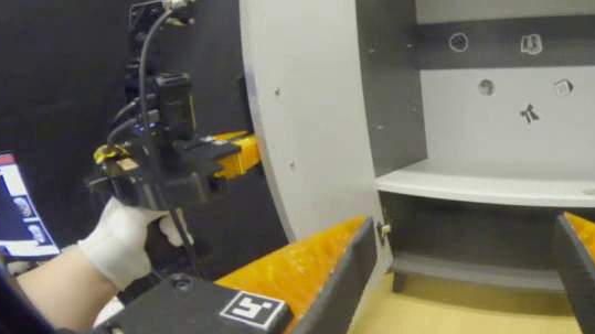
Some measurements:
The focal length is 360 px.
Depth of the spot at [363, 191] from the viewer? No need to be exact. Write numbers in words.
Sixty-three centimetres
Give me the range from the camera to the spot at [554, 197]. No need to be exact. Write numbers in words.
Forty-five centimetres
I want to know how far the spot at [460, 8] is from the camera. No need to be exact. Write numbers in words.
Sixty-six centimetres
